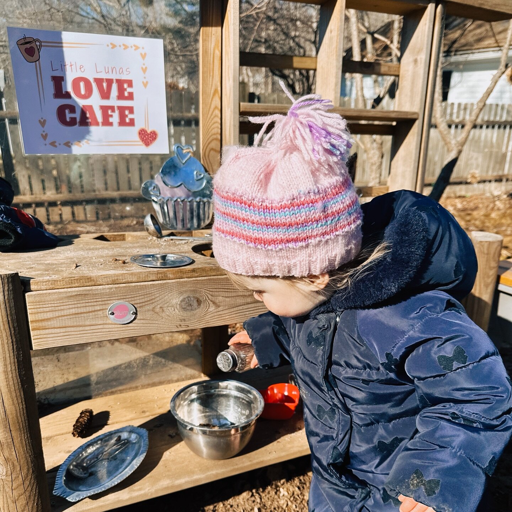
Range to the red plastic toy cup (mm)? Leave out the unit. 1177
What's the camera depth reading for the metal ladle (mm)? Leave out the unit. 1072
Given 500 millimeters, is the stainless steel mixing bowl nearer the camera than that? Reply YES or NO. NO
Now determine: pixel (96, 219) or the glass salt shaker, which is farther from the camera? pixel (96, 219)
